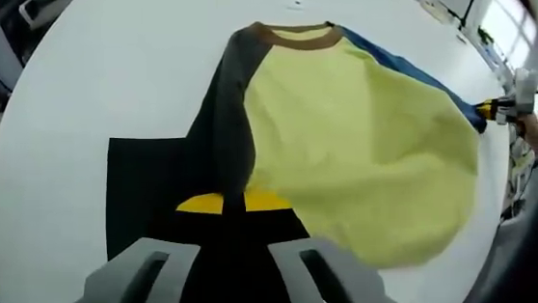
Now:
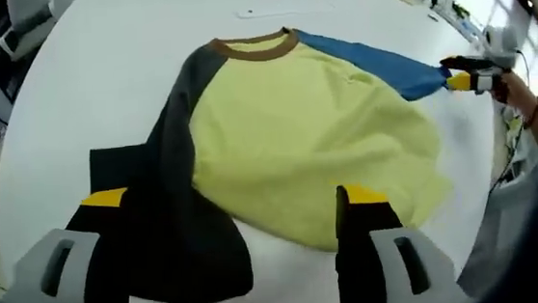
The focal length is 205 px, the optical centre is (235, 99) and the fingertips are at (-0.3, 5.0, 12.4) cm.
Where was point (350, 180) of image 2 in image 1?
[407, 200]
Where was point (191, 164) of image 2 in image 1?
[250, 168]
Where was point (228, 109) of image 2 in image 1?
[280, 103]
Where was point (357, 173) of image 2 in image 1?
[412, 192]
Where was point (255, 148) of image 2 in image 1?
[313, 153]
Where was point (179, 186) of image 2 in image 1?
[234, 193]
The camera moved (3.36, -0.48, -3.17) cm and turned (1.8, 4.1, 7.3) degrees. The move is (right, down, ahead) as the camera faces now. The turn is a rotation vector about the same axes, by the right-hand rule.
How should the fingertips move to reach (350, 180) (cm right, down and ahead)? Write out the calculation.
Same point in image 1: (407, 200)
Lens distortion: too large to triangulate
Estimated depth ≈ 14.0 cm
Right of the camera ≈ 9.5 cm
Down from the camera ≈ 6.7 cm
From the fingertips = (right, down, depth) − fingertips = (9.5, 6.7, 14.0) − (-0.3, 5.0, 12.4) = (9.8, 1.7, 1.6) cm
Would closing now pinch that exact spot? no
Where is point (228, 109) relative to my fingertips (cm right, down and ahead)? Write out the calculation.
Same point in image 1: (280, 103)
Lens distortion: small
Without the rotation = (280, 103) rotated by (-1.8, -4.1, -7.3) degrees = (265, 105)
Parallax in x = 265 − 228 = 37 px
Pixels from centre = 265 − 235 = 30 px
Depth = (focal length × move right − pixels from centre × move ahead) ÷ parallax = (205 × 3.36 − 30 × (-3.17)) ÷ 37 = (688.8 − (-95.1)) ÷ 37 = 783.9 ÷ 37 = 21.2 cm
Right of the camera = (x − centre x) × depth ÷ focal length = (228 − 235) × 21.2 ÷ 205 = -0.7 cm
Down from the camera = (y − centre y) × depth ÷ focal length = (109 − 99) × 21.2 ÷ 205 = 1.0 cm
From the fingertips = (right, down, depth) − fingertips = (-0.7, 1.0, 21.2) − (-0.3, 5.0, 12.4) = (-0.4, -4.0, 8.8) cm
Would closing now pinch that exact spot? no
